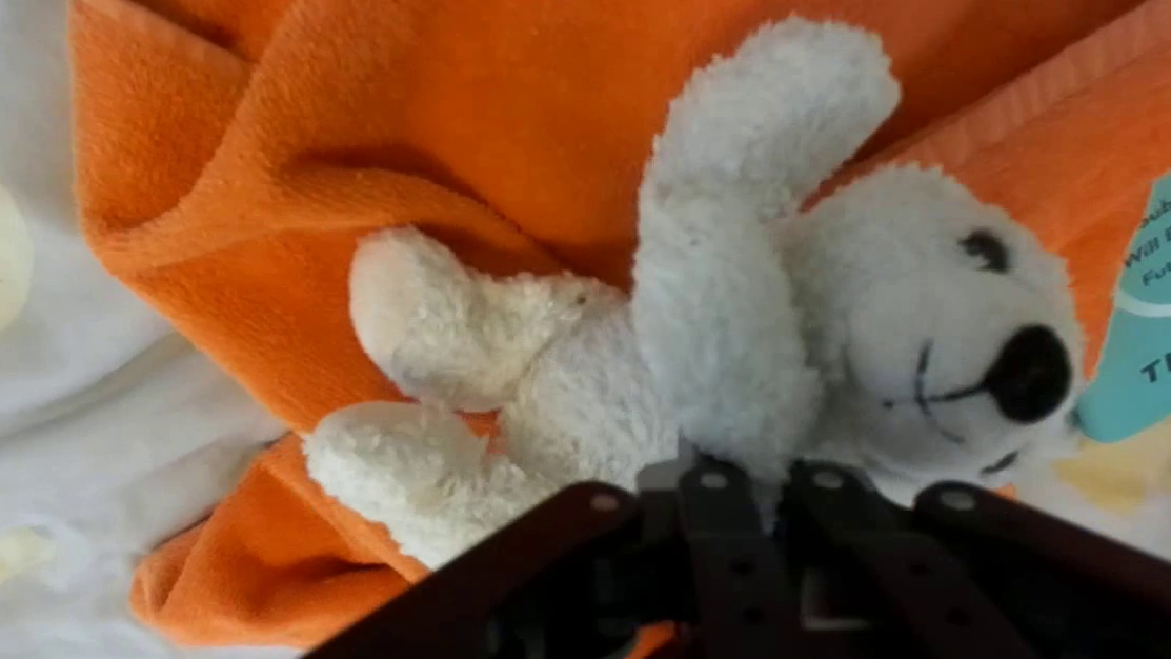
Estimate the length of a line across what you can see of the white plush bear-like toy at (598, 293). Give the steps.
True size ≈ 16.5 cm
Edges: (356, 327), (1033, 235)
Apparent size = √((1033 − 356)² + (327 − 235)²) = 683 px
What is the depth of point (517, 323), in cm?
21.3
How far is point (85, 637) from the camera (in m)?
0.35
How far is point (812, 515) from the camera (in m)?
0.12
